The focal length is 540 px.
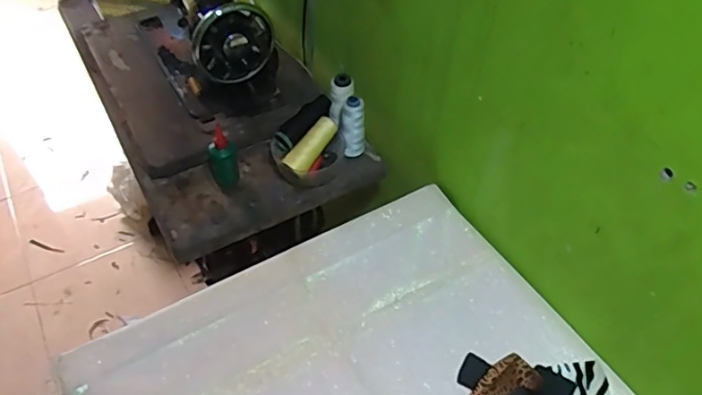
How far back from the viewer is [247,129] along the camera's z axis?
984 millimetres

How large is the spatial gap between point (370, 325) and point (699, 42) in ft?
1.624

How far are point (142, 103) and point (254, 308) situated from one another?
1.600 feet

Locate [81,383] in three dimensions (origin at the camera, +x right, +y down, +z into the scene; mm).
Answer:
(-339, 233, 666)

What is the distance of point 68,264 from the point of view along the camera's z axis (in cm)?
167.5

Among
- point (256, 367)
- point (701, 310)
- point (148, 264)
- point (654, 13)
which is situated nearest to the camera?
point (654, 13)

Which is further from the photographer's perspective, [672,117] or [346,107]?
[346,107]

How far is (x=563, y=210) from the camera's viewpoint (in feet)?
2.234

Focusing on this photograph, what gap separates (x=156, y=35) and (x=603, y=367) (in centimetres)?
103.6

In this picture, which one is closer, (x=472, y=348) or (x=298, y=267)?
(x=472, y=348)

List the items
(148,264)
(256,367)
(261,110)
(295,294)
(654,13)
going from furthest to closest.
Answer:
(148,264) > (261,110) > (295,294) > (256,367) > (654,13)

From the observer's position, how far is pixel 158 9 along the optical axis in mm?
1219

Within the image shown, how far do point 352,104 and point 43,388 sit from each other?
3.853 ft

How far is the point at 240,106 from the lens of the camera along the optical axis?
3.372 ft

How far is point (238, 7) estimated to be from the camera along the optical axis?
846 mm

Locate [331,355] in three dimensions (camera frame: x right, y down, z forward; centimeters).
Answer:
(-2.6, 20.9, 71.5)

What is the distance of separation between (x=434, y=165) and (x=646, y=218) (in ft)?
1.238

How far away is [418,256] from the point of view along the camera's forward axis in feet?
2.681

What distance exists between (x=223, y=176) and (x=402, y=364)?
0.426 metres

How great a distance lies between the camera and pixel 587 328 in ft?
2.386

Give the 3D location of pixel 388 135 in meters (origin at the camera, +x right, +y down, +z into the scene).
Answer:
(0.069, -0.116, 1.015)

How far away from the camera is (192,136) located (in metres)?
0.963

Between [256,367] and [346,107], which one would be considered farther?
[346,107]
